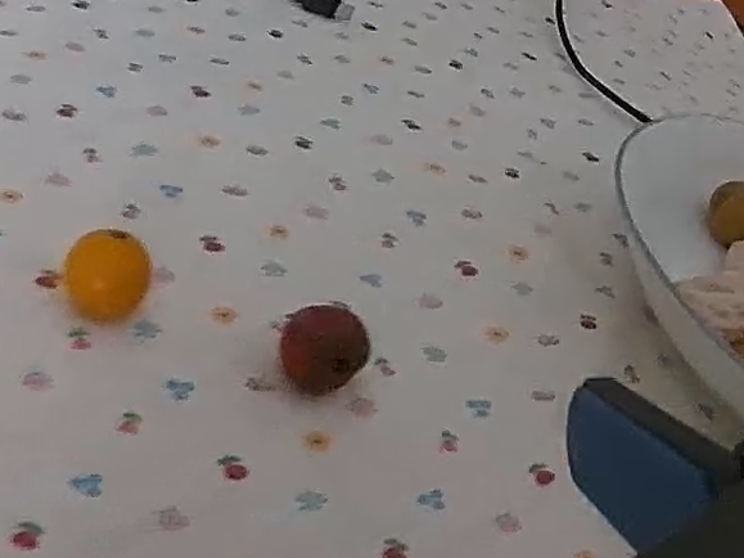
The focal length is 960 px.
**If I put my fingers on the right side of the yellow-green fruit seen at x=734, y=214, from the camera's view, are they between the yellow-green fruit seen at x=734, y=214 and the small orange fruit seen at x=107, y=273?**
No

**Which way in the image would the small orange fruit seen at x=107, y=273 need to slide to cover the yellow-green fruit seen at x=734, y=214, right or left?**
Right

